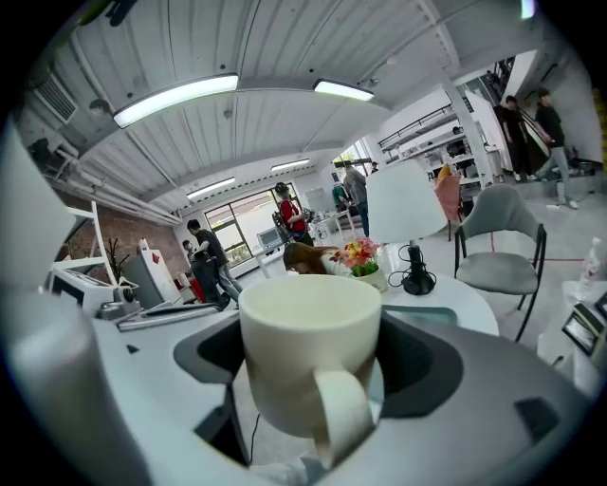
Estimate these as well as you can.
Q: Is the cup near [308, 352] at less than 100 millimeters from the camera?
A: yes
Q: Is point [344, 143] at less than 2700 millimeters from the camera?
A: no
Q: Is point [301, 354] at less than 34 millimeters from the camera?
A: no
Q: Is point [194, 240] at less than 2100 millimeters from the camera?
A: no
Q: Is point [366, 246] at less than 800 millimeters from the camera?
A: yes
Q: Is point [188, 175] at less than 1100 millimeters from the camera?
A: no
